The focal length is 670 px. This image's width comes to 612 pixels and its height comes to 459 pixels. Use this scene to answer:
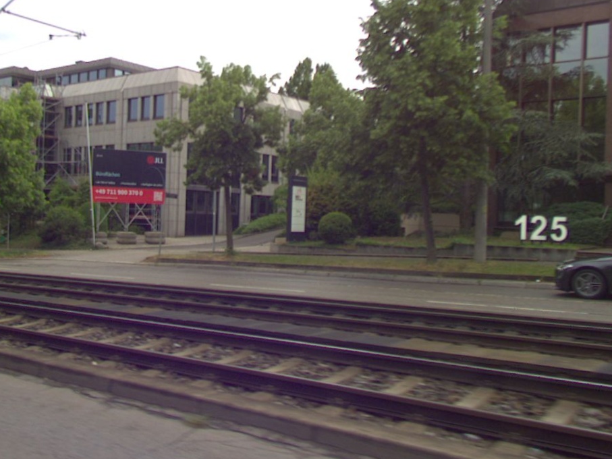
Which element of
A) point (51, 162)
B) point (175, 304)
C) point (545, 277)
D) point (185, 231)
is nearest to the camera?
point (175, 304)

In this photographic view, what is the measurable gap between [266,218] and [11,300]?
3692cm

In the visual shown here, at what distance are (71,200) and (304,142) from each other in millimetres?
17503

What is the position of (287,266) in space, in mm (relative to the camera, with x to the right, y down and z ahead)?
(-717, 1306, 24676)

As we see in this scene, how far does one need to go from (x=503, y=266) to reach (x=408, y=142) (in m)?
4.91

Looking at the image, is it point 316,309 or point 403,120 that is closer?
point 316,309

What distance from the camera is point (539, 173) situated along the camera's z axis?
29.8 metres

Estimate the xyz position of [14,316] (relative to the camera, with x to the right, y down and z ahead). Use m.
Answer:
(-4.68, 1.37, 10.29)

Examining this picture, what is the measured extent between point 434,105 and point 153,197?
23312 millimetres

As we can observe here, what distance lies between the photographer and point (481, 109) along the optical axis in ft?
70.4

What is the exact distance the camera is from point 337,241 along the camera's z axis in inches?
1164

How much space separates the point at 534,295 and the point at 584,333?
8.48 meters

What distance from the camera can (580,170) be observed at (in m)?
28.7

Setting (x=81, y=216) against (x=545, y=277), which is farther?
(x=81, y=216)

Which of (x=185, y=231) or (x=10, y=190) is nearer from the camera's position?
(x=10, y=190)

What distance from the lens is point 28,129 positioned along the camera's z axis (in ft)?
119

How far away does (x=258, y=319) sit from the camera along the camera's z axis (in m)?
10.1

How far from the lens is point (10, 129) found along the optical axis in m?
33.6

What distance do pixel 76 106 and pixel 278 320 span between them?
4525 centimetres

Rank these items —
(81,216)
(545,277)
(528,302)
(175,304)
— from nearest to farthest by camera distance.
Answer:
(175,304) → (528,302) → (545,277) → (81,216)

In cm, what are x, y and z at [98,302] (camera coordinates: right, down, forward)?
(-385, 134, 1214)

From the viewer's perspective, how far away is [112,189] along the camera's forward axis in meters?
38.4

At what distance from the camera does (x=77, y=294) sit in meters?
12.5
